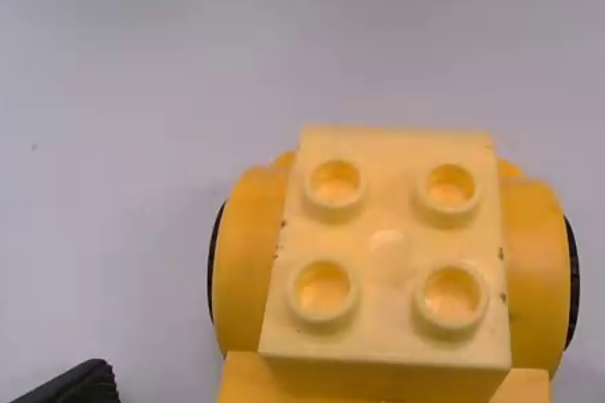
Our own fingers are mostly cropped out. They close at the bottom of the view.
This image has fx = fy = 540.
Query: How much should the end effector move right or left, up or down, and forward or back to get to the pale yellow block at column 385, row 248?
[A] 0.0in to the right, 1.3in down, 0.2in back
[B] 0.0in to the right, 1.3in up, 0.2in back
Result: B
